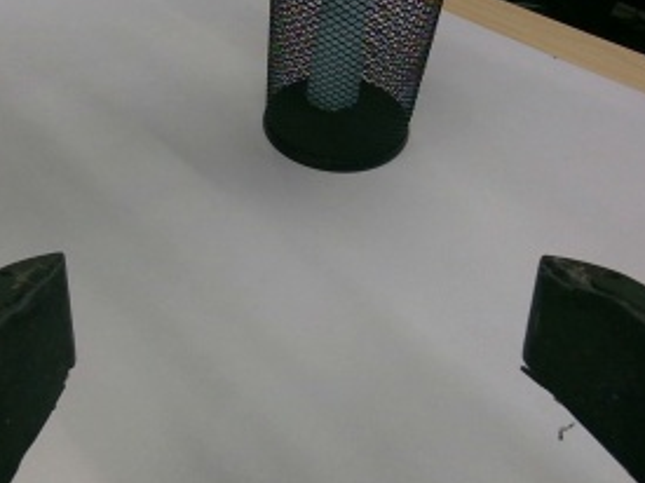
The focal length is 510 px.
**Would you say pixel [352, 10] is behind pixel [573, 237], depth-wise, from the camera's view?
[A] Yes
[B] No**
[B]

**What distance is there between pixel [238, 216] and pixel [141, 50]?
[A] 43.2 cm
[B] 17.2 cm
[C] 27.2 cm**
[B]

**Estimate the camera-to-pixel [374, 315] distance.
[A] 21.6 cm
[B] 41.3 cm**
[A]

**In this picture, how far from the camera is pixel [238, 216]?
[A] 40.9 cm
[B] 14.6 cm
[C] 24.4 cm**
[C]

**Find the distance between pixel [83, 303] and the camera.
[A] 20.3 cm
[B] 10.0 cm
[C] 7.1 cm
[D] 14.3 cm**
[A]

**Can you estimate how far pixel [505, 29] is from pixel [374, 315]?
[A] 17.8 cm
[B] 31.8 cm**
[B]

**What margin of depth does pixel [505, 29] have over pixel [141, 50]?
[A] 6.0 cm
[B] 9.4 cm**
[B]

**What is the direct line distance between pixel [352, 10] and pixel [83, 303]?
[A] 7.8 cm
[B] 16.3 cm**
[B]

